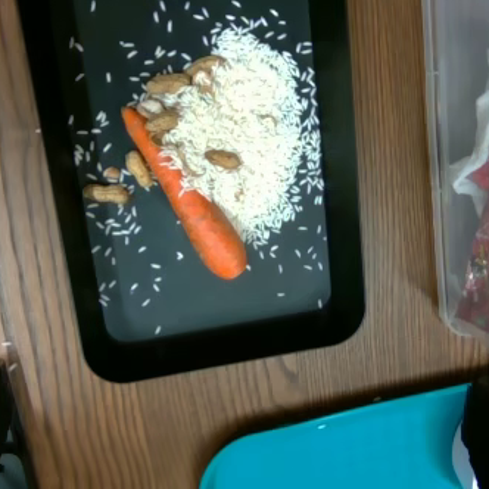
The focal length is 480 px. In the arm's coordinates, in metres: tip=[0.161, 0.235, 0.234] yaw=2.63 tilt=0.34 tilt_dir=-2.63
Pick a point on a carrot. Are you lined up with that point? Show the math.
Carrot: at (215, 240)
Spot straight below the gripper: (174, 218)
Gap right in the image ≈ 0.025 m
Gap up in the image ≈ -0.012 m
Image right, in the arm's axes = (cos(yaw), sin(yaw)) = (cos(2.63), sin(2.63)) = (-0.872, 0.490)
Image up, in the arm's axes = (-sin(yaw), cos(yaw)) = (-0.490, -0.872)
Move = gap right × image right + gap up × image up = 0.025 × (-0.872, 0.490) + (-0.012) × (-0.490, -0.872) = (-0.016, 0.023) m
New position = tip + move = (0.161, 0.235) + (-0.016, 0.023) = (0.145, 0.258) m
Distance to move = √((-0.016)² + 0.023²) = 0.028 m
Lined up (within 0.02 m)? 0.028 ≥ 0.02, so no
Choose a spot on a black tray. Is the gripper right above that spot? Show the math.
Black tray: at (290, 307)
Spot straight below the gripper: (174, 218)
Gap right in the image ≈ 0.084 m
Gap up in the image ≈ -0.068 m
Image right, in the arm's axes = (cos(yaw), sin(yaw)) = (cos(2.63), sin(2.63)) = (-0.872, 0.490)
Image up, in the arm's axes = (-sin(yaw), cos(yaw)) = (-0.490, -0.872)
Move = gap right × image right + gap up × image up = 0.084 × (-0.872, 0.490) + (-0.068) × (-0.490, -0.872) = (-0.040, 0.100) m
New position = tip + move = (0.161, 0.235) + (-0.040, 0.100) = (0.121, 0.335) m
Distance to move = √((-0.040)² + 0.100²) = 0.108 m
Lined up (within 0.02 m)? 0.108 ≥ 0.02, so no
